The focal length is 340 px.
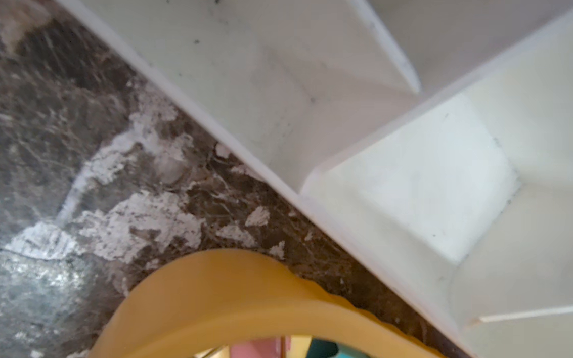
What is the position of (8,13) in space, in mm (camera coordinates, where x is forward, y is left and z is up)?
(96, 74, 41)

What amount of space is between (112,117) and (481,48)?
0.098 m

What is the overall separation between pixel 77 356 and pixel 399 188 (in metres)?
0.126

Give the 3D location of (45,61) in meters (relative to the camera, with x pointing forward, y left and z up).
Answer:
(0.100, 0.068, 0.030)

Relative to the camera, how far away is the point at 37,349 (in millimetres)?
110

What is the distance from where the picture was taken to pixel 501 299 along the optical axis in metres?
0.110

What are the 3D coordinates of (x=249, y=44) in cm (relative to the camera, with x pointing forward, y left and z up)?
(10.4, 1.1, 3.6)

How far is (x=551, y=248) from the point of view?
0.358 ft

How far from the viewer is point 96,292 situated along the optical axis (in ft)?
0.371

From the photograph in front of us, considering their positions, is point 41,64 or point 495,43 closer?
point 495,43

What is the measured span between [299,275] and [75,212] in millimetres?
83

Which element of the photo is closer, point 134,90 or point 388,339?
point 388,339

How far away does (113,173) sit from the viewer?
0.110 meters

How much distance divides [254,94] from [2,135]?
7.3 cm

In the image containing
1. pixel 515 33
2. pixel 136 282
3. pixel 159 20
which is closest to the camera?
pixel 515 33

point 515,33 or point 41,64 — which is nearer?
point 515,33

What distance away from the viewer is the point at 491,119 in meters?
0.114

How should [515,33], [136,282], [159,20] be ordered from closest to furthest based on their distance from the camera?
[515,33], [159,20], [136,282]

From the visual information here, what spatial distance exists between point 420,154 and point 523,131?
0.099ft

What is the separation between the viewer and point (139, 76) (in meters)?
0.108

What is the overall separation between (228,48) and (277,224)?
0.060 m

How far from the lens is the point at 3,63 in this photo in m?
0.097

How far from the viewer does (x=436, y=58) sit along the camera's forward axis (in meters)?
0.071
